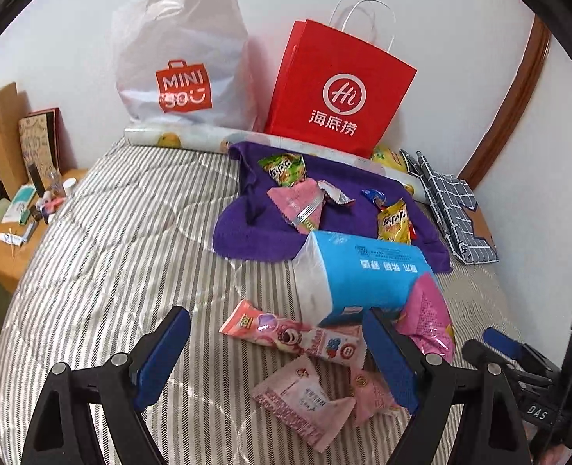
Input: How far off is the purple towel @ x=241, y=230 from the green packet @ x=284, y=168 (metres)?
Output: ~0.145 m
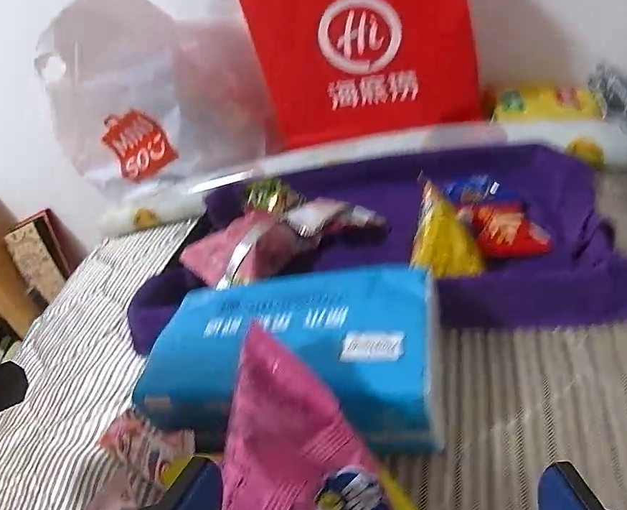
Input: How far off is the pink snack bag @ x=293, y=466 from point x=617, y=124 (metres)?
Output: ~0.441 m
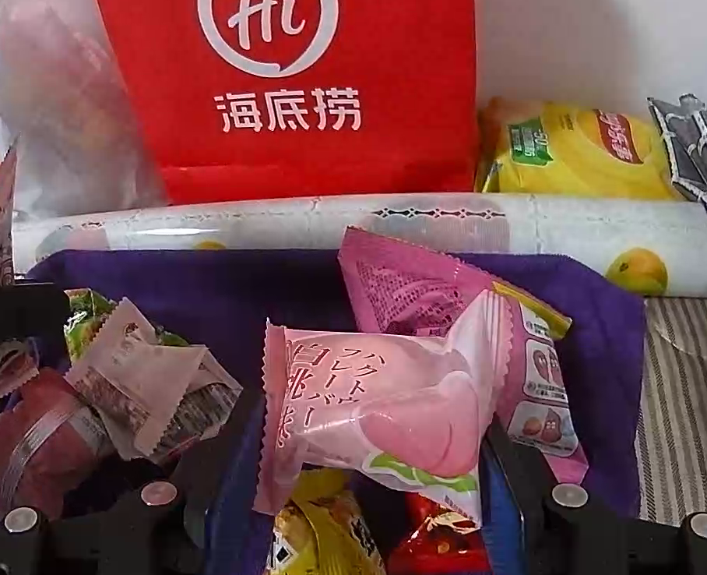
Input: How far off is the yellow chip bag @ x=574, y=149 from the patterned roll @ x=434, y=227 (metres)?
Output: ~0.124 m
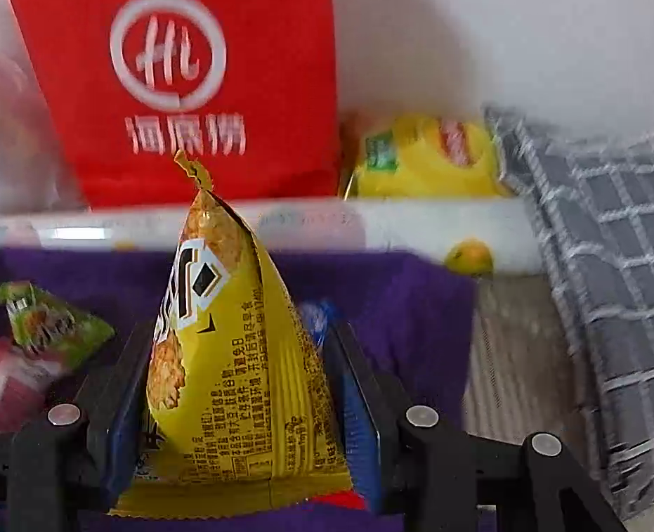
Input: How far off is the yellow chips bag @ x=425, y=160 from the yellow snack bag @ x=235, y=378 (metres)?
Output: ~0.295 m
